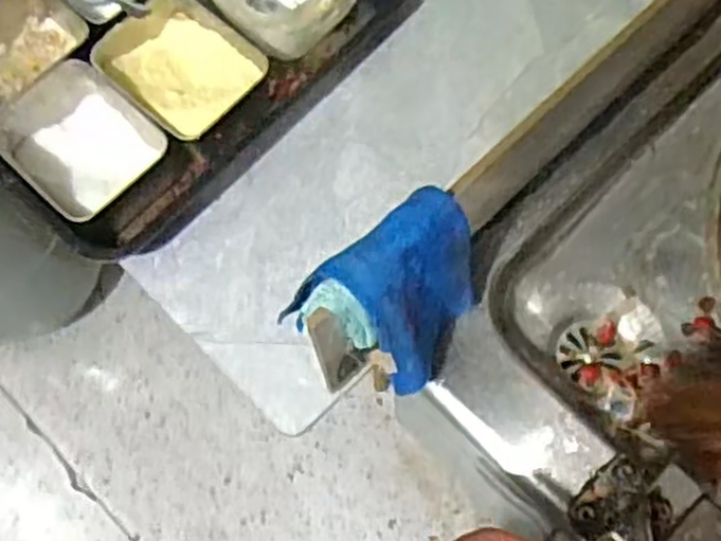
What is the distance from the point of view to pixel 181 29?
29.70 inches

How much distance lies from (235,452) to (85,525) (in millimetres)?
266

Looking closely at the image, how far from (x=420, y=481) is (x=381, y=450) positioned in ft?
0.267

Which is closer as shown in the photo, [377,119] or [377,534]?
[377,119]

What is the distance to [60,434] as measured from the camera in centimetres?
139.1

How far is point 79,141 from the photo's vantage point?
75.0cm

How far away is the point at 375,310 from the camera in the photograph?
0.477 m

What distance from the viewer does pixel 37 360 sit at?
1452mm

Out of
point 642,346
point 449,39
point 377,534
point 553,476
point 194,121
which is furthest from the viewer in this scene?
point 377,534

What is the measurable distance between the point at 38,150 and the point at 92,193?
0.235ft

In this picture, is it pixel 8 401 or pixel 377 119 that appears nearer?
pixel 377 119

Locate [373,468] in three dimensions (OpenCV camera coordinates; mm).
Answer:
(22, 327, 1348)

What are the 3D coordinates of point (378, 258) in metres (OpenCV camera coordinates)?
(0.011, -0.006, 0.474)

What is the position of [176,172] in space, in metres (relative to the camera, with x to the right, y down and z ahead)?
(-0.160, -0.085, 0.723)

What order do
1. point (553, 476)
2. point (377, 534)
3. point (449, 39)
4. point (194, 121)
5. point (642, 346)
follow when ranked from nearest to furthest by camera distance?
1. point (553, 476)
2. point (642, 346)
3. point (194, 121)
4. point (449, 39)
5. point (377, 534)

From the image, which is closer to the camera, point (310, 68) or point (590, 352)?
point (590, 352)

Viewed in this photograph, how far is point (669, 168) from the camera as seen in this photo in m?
0.671

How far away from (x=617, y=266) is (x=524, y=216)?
3.48 inches

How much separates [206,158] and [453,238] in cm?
30.6

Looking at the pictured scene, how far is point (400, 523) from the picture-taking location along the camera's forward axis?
131.0 cm

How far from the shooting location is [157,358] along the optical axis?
1.433 meters

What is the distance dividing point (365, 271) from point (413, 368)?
0.092m

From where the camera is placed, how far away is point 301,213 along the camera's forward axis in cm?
72.0
